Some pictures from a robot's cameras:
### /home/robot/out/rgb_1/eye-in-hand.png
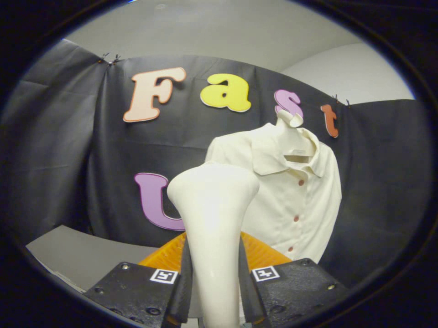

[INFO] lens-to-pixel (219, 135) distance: 602 mm
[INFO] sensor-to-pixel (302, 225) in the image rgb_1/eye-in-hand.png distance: 287 mm
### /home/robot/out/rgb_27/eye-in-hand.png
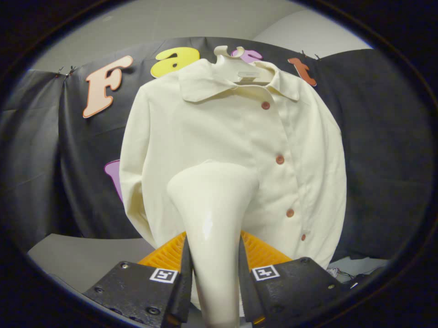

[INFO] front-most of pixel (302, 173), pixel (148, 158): Pixel (148, 158)
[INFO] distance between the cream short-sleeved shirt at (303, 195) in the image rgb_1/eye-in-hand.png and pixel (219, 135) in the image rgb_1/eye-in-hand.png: 421 mm
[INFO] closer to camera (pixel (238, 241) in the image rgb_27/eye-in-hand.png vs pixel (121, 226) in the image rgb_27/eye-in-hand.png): Pixel (238, 241) in the image rgb_27/eye-in-hand.png
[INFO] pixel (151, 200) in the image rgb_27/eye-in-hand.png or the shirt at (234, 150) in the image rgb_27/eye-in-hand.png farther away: The shirt at (234, 150) in the image rgb_27/eye-in-hand.png
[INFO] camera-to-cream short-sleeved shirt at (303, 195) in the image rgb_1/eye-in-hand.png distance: 296 mm
